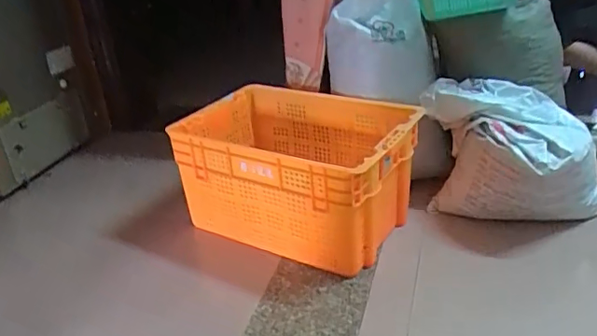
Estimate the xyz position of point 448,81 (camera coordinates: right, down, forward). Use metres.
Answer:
(0.427, -0.246, 1.510)

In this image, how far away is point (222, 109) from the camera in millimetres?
1554

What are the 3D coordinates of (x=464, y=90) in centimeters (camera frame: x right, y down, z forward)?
(48.5, -22.8, 155.1)

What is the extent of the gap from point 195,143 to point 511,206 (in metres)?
0.867

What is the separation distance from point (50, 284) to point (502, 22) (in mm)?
1563

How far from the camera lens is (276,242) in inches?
54.70

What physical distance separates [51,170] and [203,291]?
2.406ft

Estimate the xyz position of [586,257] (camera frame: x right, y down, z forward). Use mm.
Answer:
(771, 239, 1416)

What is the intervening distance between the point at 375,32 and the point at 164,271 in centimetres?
93.4

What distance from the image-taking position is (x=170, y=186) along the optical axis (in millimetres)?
1747

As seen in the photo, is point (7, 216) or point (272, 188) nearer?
point (272, 188)

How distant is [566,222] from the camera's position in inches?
57.08

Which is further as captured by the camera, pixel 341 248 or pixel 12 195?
pixel 12 195

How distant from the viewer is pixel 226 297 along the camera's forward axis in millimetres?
1543

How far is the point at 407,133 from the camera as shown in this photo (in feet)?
4.356

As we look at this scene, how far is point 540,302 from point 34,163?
1.666 meters

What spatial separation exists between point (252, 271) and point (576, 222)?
2.964 feet

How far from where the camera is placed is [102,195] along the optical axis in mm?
1788

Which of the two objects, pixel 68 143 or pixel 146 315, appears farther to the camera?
pixel 68 143

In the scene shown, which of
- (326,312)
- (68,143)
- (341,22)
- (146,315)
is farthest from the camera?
(68,143)

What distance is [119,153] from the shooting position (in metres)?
1.960

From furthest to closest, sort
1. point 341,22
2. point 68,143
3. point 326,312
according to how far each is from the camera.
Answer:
point 68,143 → point 341,22 → point 326,312

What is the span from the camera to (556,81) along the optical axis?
162.1cm
